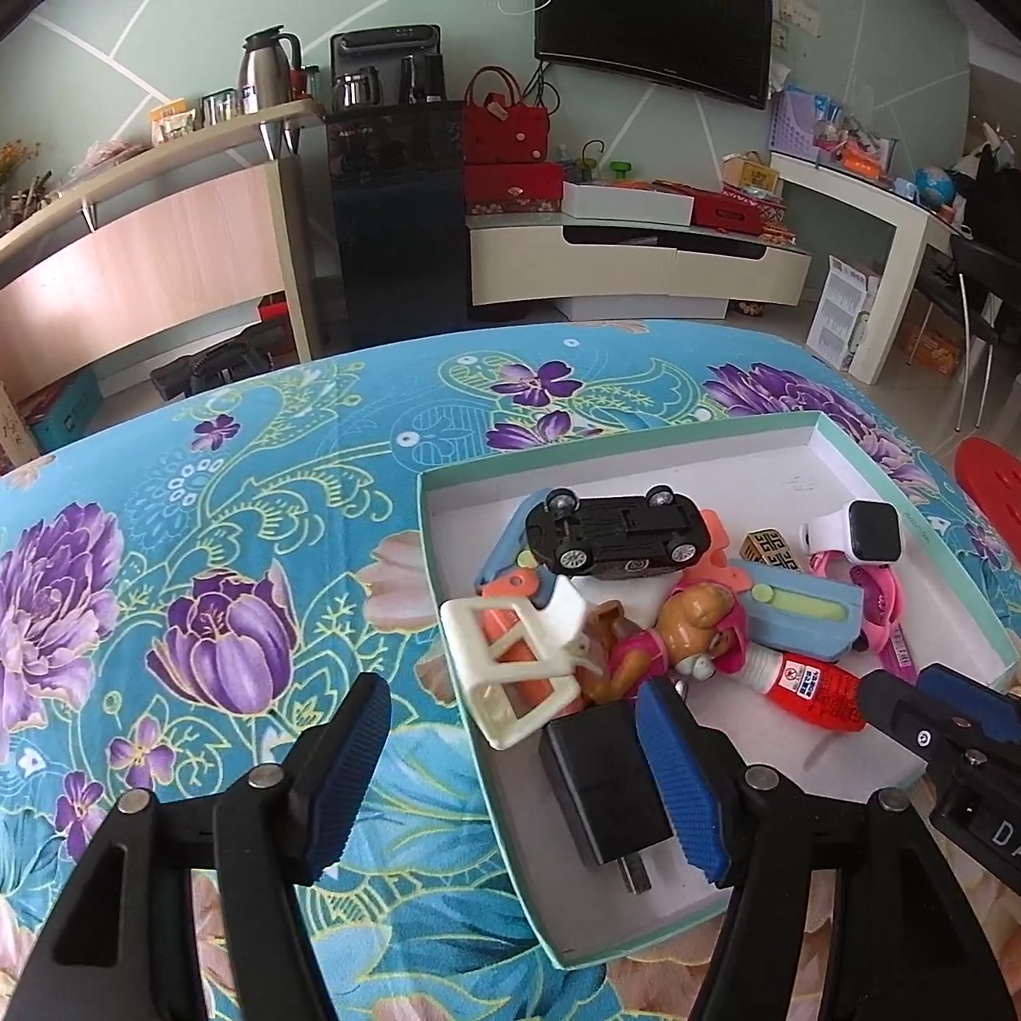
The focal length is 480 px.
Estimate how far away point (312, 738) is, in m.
0.084
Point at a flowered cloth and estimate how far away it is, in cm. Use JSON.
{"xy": [187, 550], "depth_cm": 24.4}
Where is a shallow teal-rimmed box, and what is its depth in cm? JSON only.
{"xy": [917, 550], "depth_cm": 22.9}
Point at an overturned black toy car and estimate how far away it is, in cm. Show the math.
Position in the image: (611, 527)
Edge pixels: (525, 536), (707, 530)
Span in the image = sqrt((707 - 525)^2 + (536 - 530)^2) = 182 px
True span: about 7.4 cm
Depth = focal length * true span / span in the image = 480 * 7.4 / 182 = 19.5 cm
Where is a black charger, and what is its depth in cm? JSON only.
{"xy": [603, 794], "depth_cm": 13.4}
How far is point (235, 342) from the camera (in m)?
0.838
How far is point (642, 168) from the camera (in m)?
1.266
